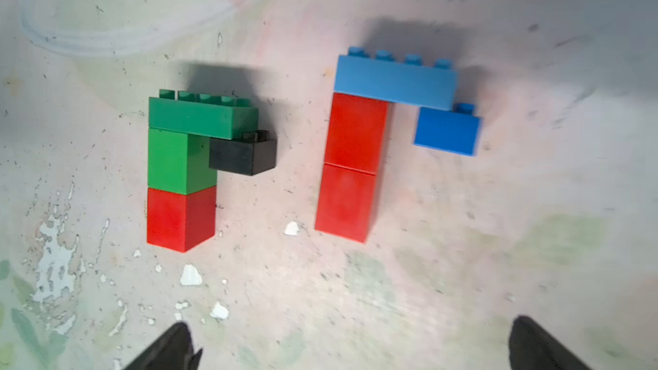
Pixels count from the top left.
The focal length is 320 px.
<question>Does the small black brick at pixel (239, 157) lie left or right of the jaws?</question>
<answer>left</answer>
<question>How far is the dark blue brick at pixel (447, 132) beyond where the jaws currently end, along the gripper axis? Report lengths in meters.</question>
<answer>0.094 m</answer>
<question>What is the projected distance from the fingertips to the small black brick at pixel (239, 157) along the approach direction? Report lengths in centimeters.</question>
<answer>12.0 cm</answer>
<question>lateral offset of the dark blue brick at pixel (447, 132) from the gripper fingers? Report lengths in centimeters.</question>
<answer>5.3 cm to the right</answer>
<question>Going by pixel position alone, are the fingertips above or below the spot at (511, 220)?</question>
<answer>below</answer>
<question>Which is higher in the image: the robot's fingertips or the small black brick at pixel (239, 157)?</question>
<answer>the small black brick at pixel (239, 157)</answer>
